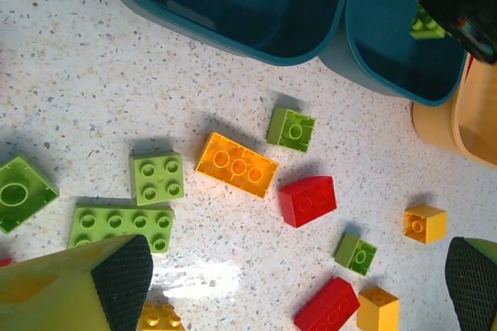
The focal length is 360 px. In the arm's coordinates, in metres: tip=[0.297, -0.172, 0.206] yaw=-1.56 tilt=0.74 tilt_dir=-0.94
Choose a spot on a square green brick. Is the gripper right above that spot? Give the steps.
Square green brick: pixel (156, 172)
Going straight down, the gripper lands at: (140, 161)
Error right in the picture ≈ 0.010 m
Error up in the picture ≈ -0.009 m
Picture right, in the arm's axes = (cos(yaw), sin(yaw)) = (cos(-1.56), sin(-1.56)) = (0.011, -1.000)
Picture up, in the arm's axes = (-sin(yaw), cos(yaw)) = (1.000, 0.011)
Move = error right × picture right + error up × picture up = 0.010 × (0.011, -1.000) + (-0.009) × (1.000, 0.011) = (-0.009, -0.010) m
Goal = tip + move = (0.297, -0.172) + (-0.009, -0.010) = (0.288, -0.182) m
Distance to move = √((-0.009)² + (-0.010)²) = 0.013 m
Lined up (within 0.02 m)? 0.013 < 0.02, so yes
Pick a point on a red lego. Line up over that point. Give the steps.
Red lego: pixel (325, 314)
Going straight down, the gripper lands at: (140, 161)
Error right in the picture ≈ 0.158 m
Error up in the picture ≈ -0.162 m
Picture right, in the arm's axes = (cos(yaw), sin(yaw)) = (cos(-1.56), sin(-1.56)) = (0.011, -1.000)
Picture up, in the arm's axes = (-sin(yaw), cos(yaw)) = (1.000, 0.011)
Move = error right × picture right + error up × picture up = 0.158 × (0.011, -1.000) + (-0.162) × (1.000, 0.011) = (-0.160, -0.160) m
Goal = tip + move = (0.297, -0.172) + (-0.160, -0.160) = (0.137, -0.332) m
Distance to move = √((-0.160)² + (-0.160)²) = 0.226 m
Already lined up (within 0.02 m)? 0.226 ≥ 0.02, so no
